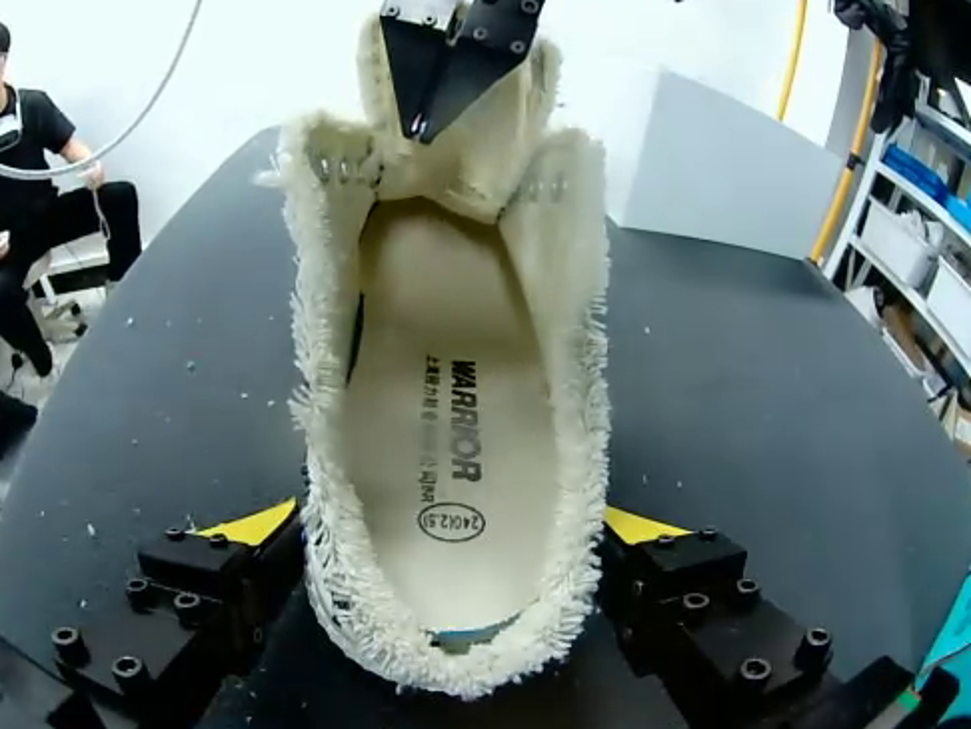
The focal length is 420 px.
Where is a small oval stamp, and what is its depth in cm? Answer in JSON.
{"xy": [450, 520], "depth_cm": 10.1}
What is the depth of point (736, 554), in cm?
6.3
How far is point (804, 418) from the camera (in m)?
0.173
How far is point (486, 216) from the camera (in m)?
0.147
